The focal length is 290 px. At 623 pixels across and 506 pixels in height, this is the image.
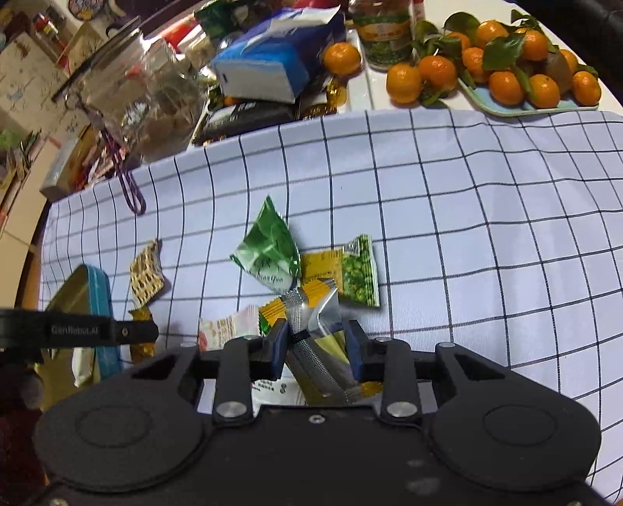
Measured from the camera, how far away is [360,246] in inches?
7.86

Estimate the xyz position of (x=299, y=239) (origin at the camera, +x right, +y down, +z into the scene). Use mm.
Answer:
(-17, -14, 244)

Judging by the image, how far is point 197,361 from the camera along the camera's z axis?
0.269ft

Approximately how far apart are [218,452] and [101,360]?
0.286 metres

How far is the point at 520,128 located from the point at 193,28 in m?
0.672

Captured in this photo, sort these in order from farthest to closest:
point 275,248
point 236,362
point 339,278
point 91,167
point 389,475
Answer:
point 91,167, point 275,248, point 339,278, point 236,362, point 389,475

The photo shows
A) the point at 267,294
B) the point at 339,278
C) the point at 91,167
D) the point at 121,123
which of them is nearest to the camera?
the point at 339,278

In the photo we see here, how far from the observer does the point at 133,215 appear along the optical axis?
31.1 cm

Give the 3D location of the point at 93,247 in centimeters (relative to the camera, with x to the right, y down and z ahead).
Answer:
(-32.1, -1.1, 32.2)

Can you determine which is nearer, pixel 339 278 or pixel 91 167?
pixel 339 278

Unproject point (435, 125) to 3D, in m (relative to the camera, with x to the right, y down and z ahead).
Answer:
(0.108, -0.122, 0.236)

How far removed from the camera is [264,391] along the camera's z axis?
185 mm

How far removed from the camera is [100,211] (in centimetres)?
32.2

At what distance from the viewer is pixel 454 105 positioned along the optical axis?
25.3cm

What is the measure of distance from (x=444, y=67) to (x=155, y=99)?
0.334 meters

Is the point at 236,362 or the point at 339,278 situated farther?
the point at 339,278

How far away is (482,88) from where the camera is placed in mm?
245

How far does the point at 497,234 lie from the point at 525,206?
0.138 ft

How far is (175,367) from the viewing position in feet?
0.232

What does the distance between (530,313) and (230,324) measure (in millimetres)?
224

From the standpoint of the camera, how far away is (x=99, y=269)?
1.006 feet

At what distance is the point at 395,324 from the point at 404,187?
114 millimetres

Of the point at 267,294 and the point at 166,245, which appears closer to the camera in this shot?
the point at 267,294
